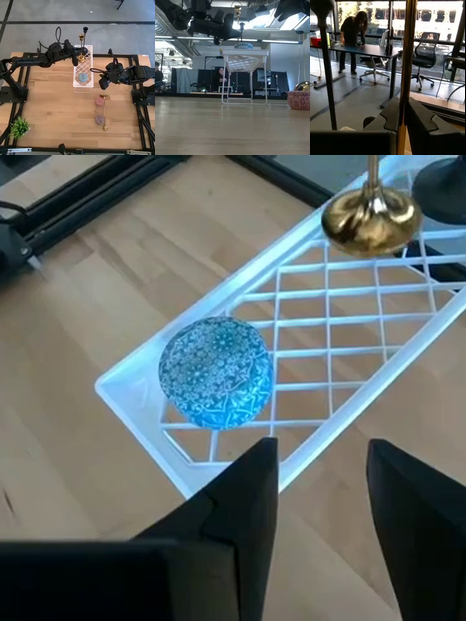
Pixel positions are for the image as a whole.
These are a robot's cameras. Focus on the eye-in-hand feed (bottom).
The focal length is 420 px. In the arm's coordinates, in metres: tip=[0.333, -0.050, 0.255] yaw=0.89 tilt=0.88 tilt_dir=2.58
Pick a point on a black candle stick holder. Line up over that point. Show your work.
Black candle stick holder: pixel (458, 185)
Where the gripper would land: (347, 568)
Offset right in the picture: about 0.100 m
Offset up in the picture: about 0.240 m
Picture right, in the arm's axes = (cos(yaw), sin(yaw)) = (cos(0.89), sin(0.89)) = (0.629, 0.777)
Picture up, in the arm's axes = (-sin(yaw), cos(yaw)) = (-0.777, 0.629)
Move = offset right * picture right + offset up * picture up = 0.100 * (0.629, 0.777) + 0.240 * (-0.777, 0.629) = (-0.124, 0.229) m
New position = tip + move = (0.333, -0.050) + (-0.124, 0.229) = (0.209, 0.179) m
Length of the move = sqrt((-0.124)^2 + 0.229^2) = 0.260 m
Lined up to begin with (within 0.02 m)? 0.260 >= 0.02, so no
